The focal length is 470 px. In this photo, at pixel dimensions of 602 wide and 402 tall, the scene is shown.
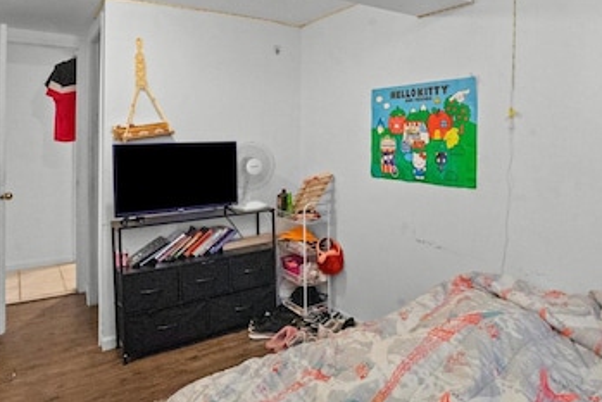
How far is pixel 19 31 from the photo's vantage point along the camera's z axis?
4686 mm

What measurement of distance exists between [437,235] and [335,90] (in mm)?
1510

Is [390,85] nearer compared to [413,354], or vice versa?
[413,354]

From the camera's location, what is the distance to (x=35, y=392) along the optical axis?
3.23 meters

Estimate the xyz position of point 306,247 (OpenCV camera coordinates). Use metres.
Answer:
(0.07, 0.33, 3.75)

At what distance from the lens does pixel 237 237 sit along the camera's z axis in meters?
4.06

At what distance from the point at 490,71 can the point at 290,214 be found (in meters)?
2.04

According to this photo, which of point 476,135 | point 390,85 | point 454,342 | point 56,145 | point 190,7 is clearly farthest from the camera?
point 56,145

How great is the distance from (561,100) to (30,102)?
5.32 m

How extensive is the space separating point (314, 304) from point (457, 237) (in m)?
1.62

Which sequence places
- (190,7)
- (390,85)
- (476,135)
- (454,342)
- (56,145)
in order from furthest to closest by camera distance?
(56,145) → (190,7) → (390,85) → (476,135) → (454,342)

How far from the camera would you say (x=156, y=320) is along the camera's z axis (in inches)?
140

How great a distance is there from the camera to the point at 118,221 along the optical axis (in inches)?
142

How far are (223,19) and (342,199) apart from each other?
175 centimetres

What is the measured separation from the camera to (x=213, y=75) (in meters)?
3.89

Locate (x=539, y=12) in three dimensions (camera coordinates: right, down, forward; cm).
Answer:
(120, -95, 212)

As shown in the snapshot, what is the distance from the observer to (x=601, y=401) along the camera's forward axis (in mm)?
1523

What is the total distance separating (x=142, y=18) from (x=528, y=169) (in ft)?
9.54

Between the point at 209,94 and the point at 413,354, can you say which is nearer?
the point at 413,354

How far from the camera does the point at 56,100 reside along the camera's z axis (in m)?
5.07

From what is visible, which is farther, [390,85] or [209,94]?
[209,94]

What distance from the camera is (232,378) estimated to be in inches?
74.1

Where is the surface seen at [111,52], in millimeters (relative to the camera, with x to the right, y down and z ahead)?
(-1302, -1070, 3526)
